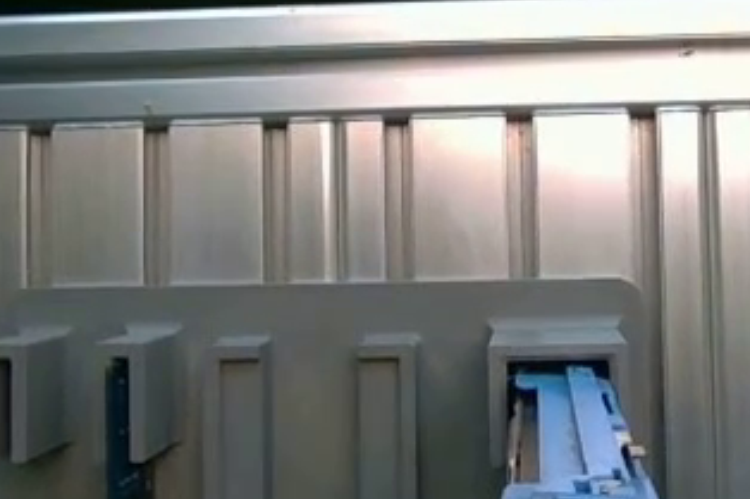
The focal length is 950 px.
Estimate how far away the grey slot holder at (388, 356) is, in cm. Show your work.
Real size ~ 1.8 cm
Edges: (357, 436), (416, 436)
Size in the image = 416 - 357 = 59 px
Depth = focal length * real size / size in the image = 950 * 1.8 / 59 = 29.0 cm
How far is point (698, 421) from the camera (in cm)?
29.8
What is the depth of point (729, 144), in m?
0.300
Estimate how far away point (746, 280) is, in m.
0.299
